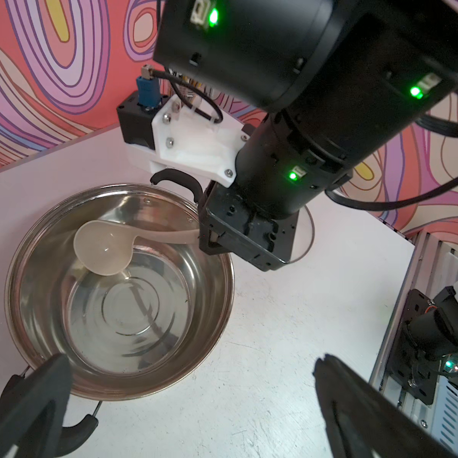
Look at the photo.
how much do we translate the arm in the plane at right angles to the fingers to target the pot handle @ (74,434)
3.9 in left, then 5.9 in down
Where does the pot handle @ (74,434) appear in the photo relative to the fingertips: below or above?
below
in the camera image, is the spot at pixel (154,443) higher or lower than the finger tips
lower
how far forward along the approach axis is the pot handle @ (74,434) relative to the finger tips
2.1 in
